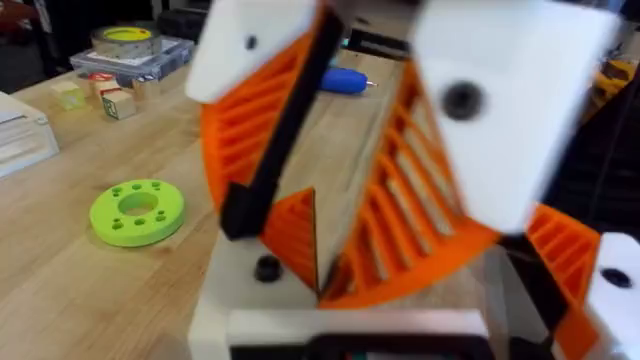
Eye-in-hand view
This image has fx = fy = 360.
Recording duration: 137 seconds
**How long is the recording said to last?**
137 seconds

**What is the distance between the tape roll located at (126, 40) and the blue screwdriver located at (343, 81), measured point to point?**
About 15 in apart.

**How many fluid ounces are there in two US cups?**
Two US cups hold 16 US fluid ounces.

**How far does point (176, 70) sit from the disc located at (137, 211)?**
Estimated: 16 in.

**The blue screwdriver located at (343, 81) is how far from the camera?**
It's 27 in away.

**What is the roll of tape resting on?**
The roll of tape is on top of a clear plastic box.

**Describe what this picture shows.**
A wrist camera looks past ribbed orange and white gripper fingers at a wooden tabletop holding a green disc with holes, small wooden blocks, a roll of tape and a blue object with a pointed tip.

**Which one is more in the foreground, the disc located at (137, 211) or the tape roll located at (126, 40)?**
The disc, I think.

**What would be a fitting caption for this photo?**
An orange and white gripper reaches over a wooden table with a lime green disc on it.

